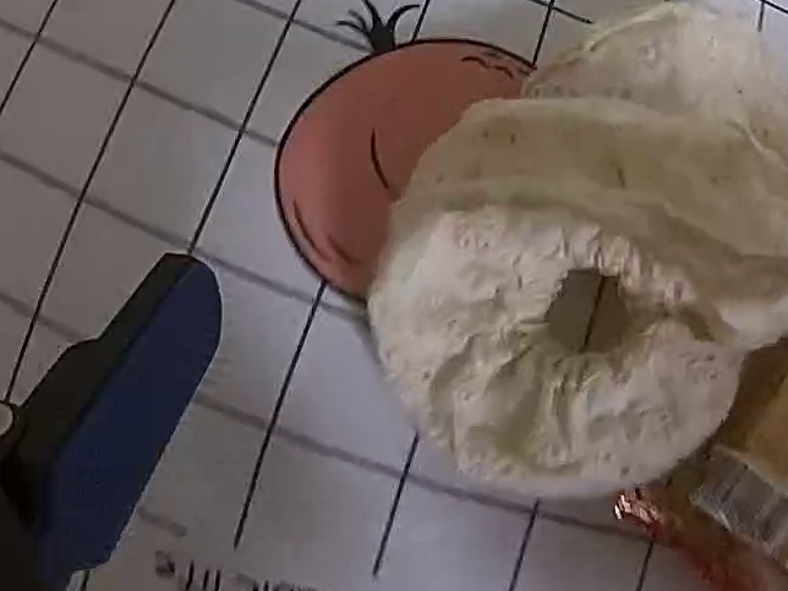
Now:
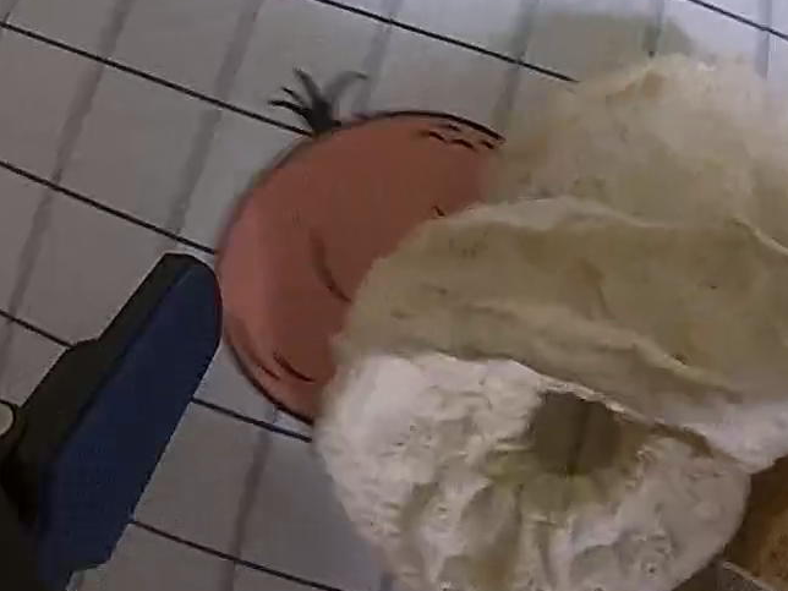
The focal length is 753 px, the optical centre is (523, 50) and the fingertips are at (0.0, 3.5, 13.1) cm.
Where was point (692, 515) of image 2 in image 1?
[691, 393]
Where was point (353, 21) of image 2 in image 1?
out of view
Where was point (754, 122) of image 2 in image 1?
[754, 69]
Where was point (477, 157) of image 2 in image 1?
[514, 81]
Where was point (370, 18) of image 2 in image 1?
out of view
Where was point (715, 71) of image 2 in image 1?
[721, 21]
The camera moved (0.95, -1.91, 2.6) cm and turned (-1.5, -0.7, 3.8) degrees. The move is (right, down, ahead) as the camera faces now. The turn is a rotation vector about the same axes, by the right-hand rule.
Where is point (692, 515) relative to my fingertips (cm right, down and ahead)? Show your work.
In image 1: (691, 393)
Lens distortion: too large to triangulate
Depth by eye ≈ 11.0 cm
Right of the camera ≈ 2.9 cm
Down from the camera ≈ 8.1 cm
From the fingertips = (right, down, depth) - fingertips = (2.9, 8.1, 11.0) - (0.0, 3.5, 13.1) = (2.9, 4.6, -2.1) cm
Is that point where the fingertips would close? no
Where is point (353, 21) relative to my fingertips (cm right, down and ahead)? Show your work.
In image 1: out of view, so can't triangulate
Depth by eye ≈ 16.0 cm
Right of the camera = (x - centre x) * depth / focal length = (353 - 523) * 16.0 / 753 = -3.6 cm
Down from the camera = (y - centre y) * depth / focal length = (21 - 50) * 16.0 / 753 = -0.6 cm
From the fingertips = (right, down, depth) - fingertips = (-3.6, -0.6, 16.0) - (0.0, 3.5, 13.1) = (-3.6, -4.1, 2.9) cm
Is that point where the fingertips would close? no
